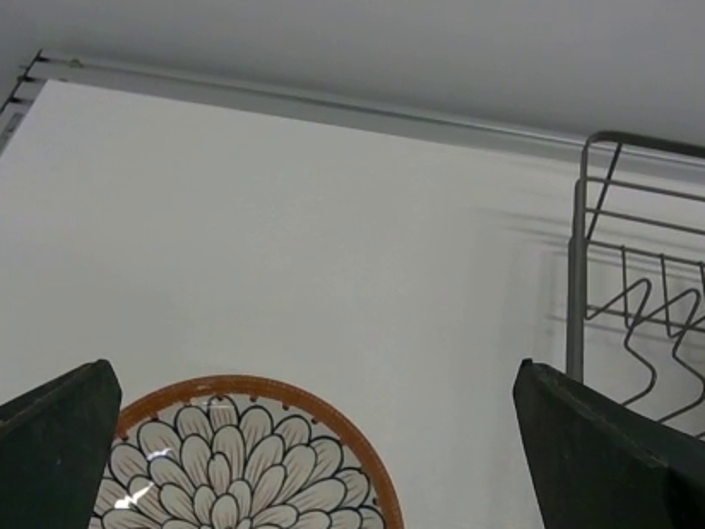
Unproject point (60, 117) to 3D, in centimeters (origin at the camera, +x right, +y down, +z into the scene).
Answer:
(-25.4, -12.8, 58.5)

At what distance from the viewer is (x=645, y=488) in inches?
3.41

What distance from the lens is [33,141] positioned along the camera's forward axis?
0.566 m

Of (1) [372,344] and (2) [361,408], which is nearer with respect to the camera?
(2) [361,408]

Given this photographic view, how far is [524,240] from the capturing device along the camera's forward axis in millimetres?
543

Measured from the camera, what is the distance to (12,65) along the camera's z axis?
0.677m

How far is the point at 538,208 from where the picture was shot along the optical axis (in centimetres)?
56.5

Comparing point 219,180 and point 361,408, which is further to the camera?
point 219,180

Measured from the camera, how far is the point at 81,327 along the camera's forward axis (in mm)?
465

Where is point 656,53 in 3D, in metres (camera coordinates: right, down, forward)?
(0.260, -0.180, 0.583)

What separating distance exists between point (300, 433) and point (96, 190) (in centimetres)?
27.0

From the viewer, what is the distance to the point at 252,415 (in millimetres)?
418

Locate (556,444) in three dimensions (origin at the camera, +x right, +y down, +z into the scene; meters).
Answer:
(0.038, 0.034, 0.124)

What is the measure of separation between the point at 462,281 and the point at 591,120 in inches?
9.57

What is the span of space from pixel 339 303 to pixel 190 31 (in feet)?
1.018

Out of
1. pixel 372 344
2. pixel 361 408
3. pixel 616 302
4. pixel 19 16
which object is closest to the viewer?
pixel 361 408

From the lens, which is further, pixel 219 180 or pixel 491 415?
pixel 219 180

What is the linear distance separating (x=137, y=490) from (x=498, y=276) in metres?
0.301

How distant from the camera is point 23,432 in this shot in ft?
0.345

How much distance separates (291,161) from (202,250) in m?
0.116

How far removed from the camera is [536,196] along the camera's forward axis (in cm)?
57.3

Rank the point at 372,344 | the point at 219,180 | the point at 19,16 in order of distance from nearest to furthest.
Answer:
the point at 372,344, the point at 219,180, the point at 19,16

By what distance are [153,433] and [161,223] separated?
0.600 ft
